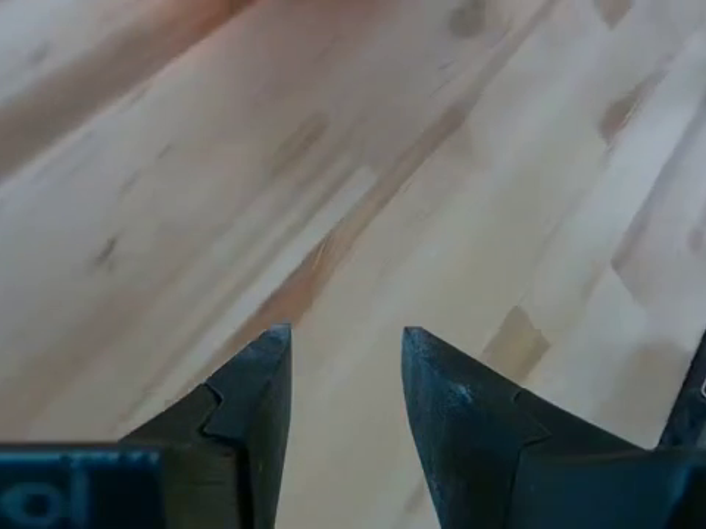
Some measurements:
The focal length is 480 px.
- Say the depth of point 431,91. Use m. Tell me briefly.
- Along the camera's viewing axis, point 431,91 is 0.232 metres out.
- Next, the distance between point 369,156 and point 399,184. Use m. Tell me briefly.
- The 3D distance between point 369,156 and point 399,184 comes to 0.018 metres.
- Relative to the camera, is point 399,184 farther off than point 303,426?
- yes
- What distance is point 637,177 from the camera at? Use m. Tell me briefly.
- Looking through the camera, point 637,177 is about 0.309 metres away.
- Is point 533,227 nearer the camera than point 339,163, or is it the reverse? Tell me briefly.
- Of point 533,227 and point 339,163, nearest the camera position is point 339,163.
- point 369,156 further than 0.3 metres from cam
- no
